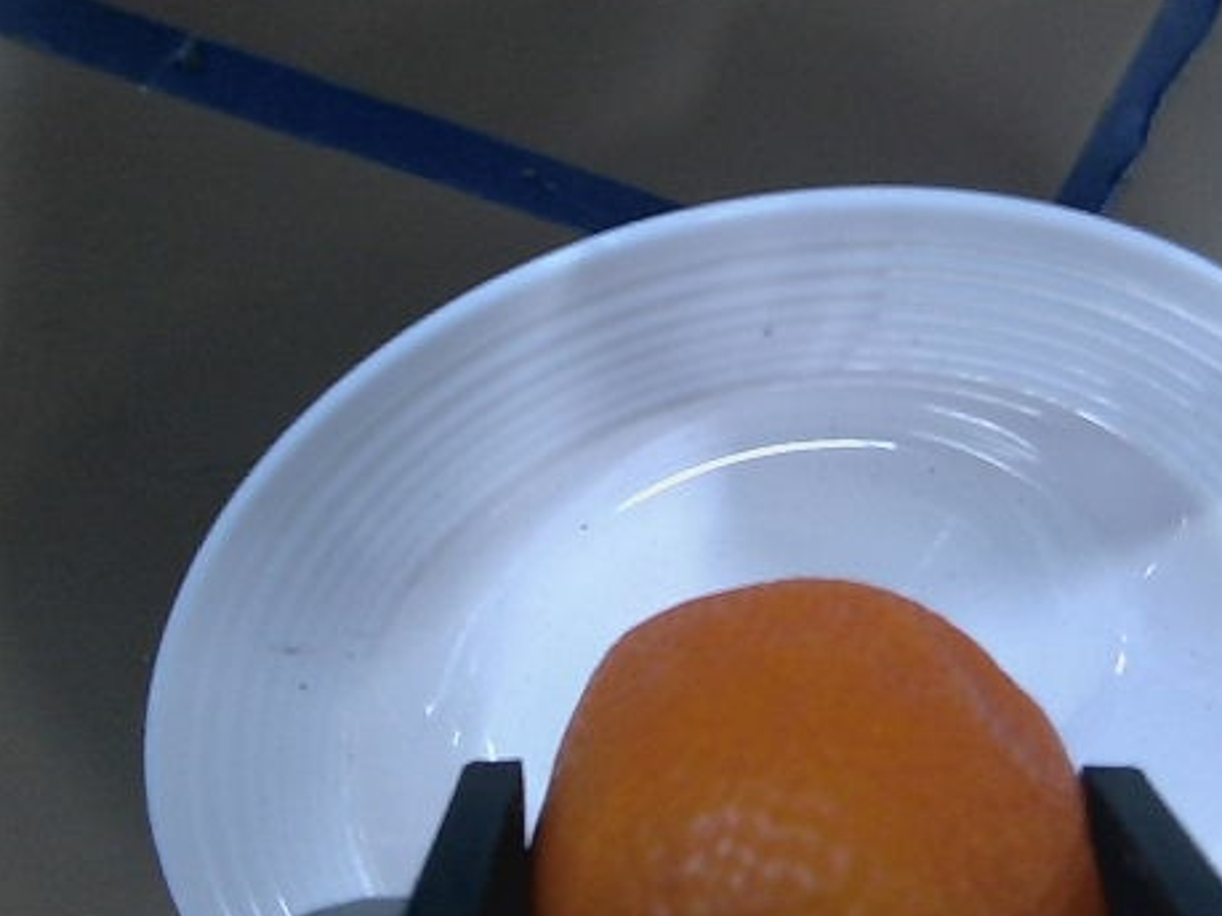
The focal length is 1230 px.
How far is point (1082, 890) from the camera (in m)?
0.131
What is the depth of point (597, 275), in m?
0.171
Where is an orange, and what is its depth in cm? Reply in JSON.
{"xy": [813, 826], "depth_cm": 12.5}
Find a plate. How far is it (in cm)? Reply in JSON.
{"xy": [1002, 411], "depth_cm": 19.4}
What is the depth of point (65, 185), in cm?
18.9
